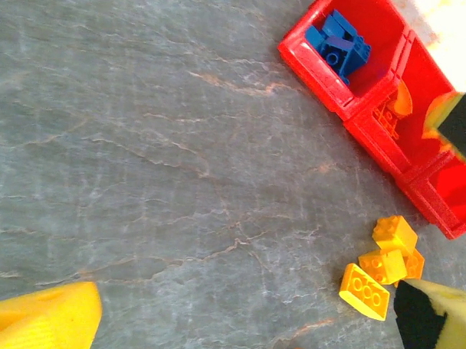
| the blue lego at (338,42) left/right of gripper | Right. |
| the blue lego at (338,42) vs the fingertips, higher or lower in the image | Higher. |
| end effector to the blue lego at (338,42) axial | 12.8 in. |
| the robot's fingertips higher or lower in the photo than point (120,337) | Higher. |
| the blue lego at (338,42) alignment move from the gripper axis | Right: 4.3 in, then up: 2.7 in. |
